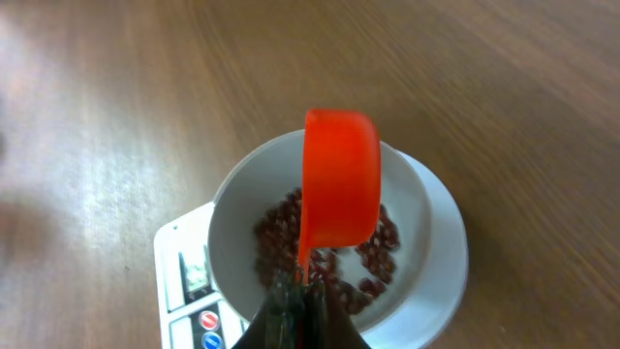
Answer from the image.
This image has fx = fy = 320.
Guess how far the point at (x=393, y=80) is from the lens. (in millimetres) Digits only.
325
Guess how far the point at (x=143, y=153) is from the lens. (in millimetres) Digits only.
338
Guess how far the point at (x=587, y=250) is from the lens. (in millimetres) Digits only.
211
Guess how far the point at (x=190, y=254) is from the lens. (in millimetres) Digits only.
245
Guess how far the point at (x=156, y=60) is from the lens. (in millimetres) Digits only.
427
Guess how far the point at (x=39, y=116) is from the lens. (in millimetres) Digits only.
411
